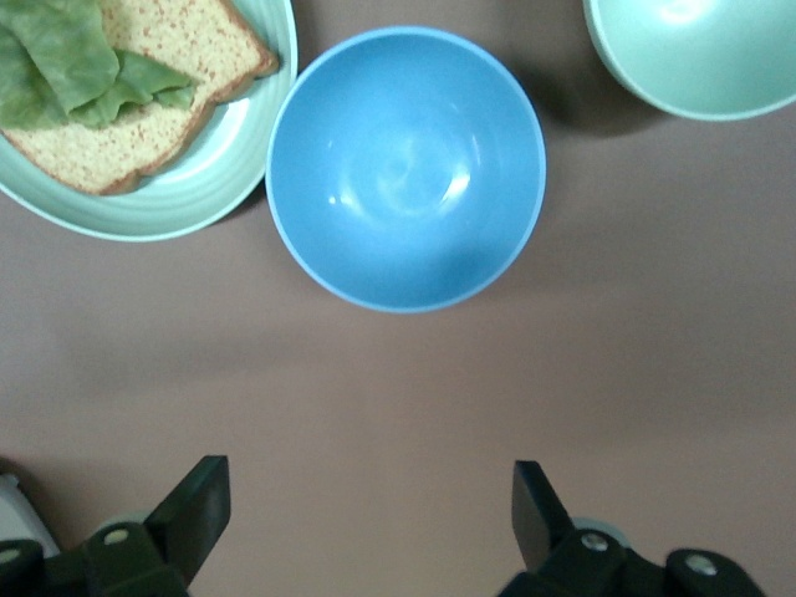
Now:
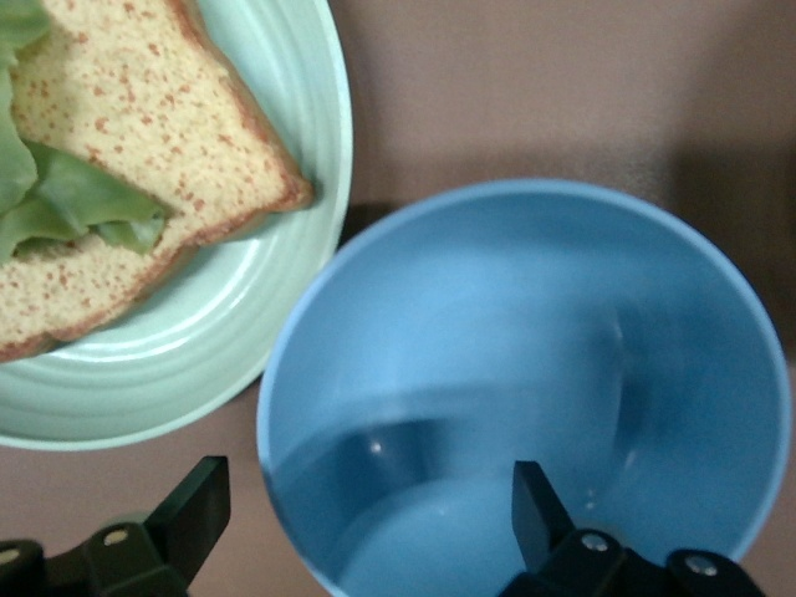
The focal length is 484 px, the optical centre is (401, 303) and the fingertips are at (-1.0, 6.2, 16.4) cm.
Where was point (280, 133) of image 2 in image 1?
[253, 25]
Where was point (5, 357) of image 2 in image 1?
[115, 188]
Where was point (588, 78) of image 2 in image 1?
out of view
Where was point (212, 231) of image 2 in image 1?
[222, 91]
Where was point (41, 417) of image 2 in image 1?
[141, 226]
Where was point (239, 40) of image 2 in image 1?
out of view
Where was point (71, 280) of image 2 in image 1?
[145, 134]
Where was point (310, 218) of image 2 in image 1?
[279, 78]
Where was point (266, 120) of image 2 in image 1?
[243, 16]
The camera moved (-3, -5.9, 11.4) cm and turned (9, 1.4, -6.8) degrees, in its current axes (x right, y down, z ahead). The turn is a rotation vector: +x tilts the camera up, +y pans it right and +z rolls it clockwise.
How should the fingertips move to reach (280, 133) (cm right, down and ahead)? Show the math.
Same point in image 1: (253, 25)
Lens distortion: small, but there's too little parallax to triangulate reliably
Depth ≈ 15.3 cm
Right of the camera = (x - centre x) · depth / focal length = (280 - 401) · 15.3 / 484 = -3.8 cm
Down from the camera = (y - centre y) · depth / focal length = (133 - 303) · 15.3 / 484 = -5.4 cm
From the fingertips = (right, down, depth) - fingertips = (-3.8, -5.4, 15.3) - (-1.0, 6.2, 16.4) = (-2.8, -11.6, -1.1) cm
Would closing now pinch that exact spot? no
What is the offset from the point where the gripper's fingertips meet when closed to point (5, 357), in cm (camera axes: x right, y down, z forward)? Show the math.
Same point in image 1: (115, 188)
Lens distortion: small
Corrected for the turn = (115, 188) rotated by (-9, -1.4, 6.8) degrees = (119, 232)
Disparity in y = 232 - 357 = -125 px
Pixels from centre = 232 - 303 = -71 px
Depth = (focal length · move down - pixels from centre · move ahead) / disparity = (484 · (-5.9) - (-71) · 11.4) / (-125) = (-2855.6 - (-809.4)) / (-125) = -2046.2 / (-125) = 16.4 cm
Right of the camera ≈ -13.6 cm
Down from the camera ≈ 1.8 cm
From the fingertips = (right, down, depth) - fingertips = (-13.6, 1.8, 16.4) - (-1.0, 6.2, 16.4) = (-12.6, -4.4, 0.0) cm
Would closing now pinch that exact spot? no
